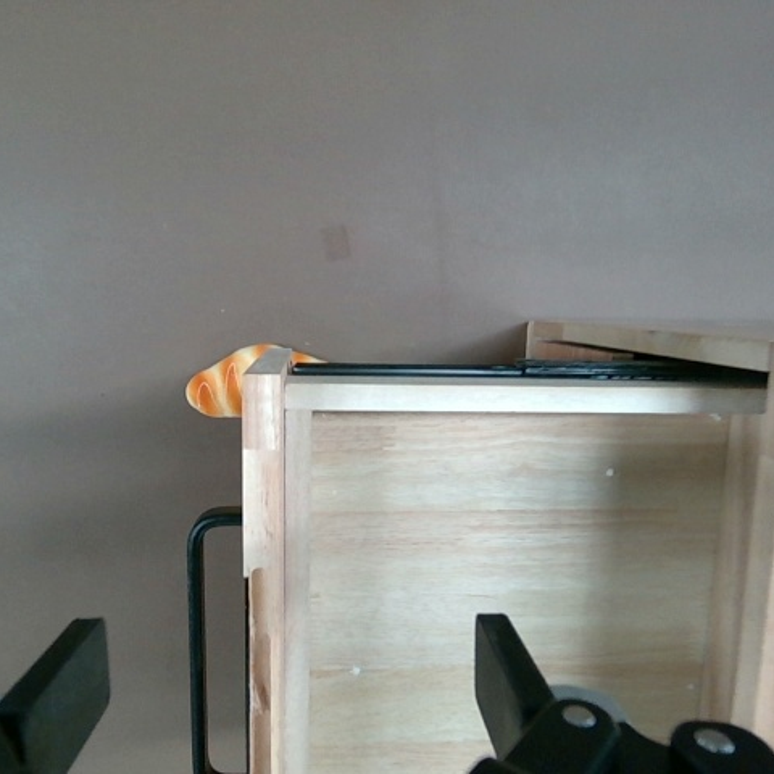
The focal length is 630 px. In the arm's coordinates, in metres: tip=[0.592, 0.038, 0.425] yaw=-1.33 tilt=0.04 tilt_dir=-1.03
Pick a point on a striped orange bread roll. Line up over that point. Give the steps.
Striped orange bread roll: at (216, 387)
Going straight down, the gripper lands at: (295, 469)
Offset right in the picture ≈ -0.073 m
Offset up in the picture ≈ 0.000 m
Picture right, in the arm's axes = (cos(yaw), sin(yaw)) = (cos(-1.33), sin(-1.33)) = (0.238, -0.971)
Picture up, in the arm's axes = (-sin(yaw), cos(yaw)) = (0.971, 0.238)
Move = offset right × picture right + offset up × picture up = -0.073 × (0.238, -0.971) + 0.000 × (0.971, 0.238) = (-0.017, 0.071) m
Goal = tip + move = (0.592, 0.038) + (-0.017, 0.071) = (0.575, 0.109) m
Length of the move = √((-0.017)² + 0.071²) = 0.073 m
Lined up before the move (within 0.02 m)? 0.073 ≥ 0.02, so no
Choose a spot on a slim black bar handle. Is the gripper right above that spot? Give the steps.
Slim black bar handle: at (229, 515)
Going straight down, the gripper lands at: (295, 469)
Offset right in the picture ≈ -0.035 m
Offset up in the picture ≈ -0.033 m
Picture right, in the arm's axes = (cos(yaw), sin(yaw)) = (cos(-1.33), sin(-1.33)) = (0.238, -0.971)
Picture up, in the arm's axes = (-sin(yaw), cos(yaw)) = (0.971, 0.238)
Move = offset right × picture right + offset up × picture up = -0.035 × (0.238, -0.971) + (-0.033) × (0.971, 0.238) = (-0.040, 0.026) m
Goal = tip + move = (0.592, 0.038) + (-0.040, 0.026) = (0.552, 0.064) m
Length of the move = √((-0.040)² + 0.026²) = 0.048 m
Lined up (within 0.02 m)? 0.048 ≥ 0.02, so no
